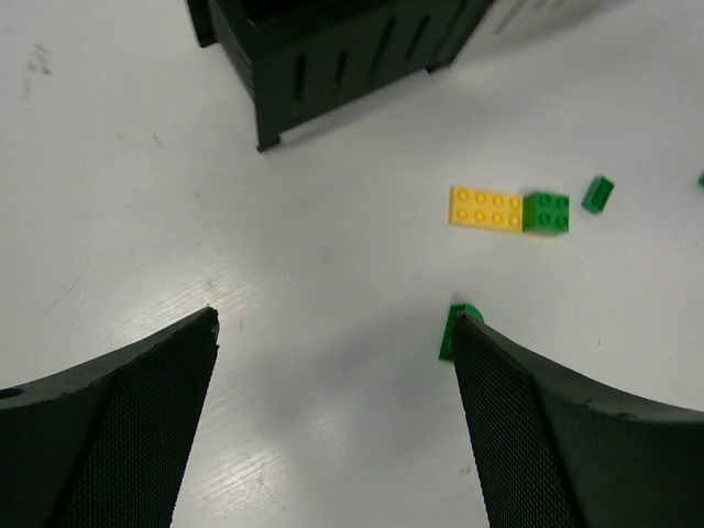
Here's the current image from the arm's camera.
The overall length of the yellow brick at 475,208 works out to 6.4 cm.
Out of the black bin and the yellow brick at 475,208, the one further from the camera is the yellow brick.
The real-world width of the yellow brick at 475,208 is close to 3.2 cm.
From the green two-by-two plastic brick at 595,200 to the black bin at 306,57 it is 29.0 cm.
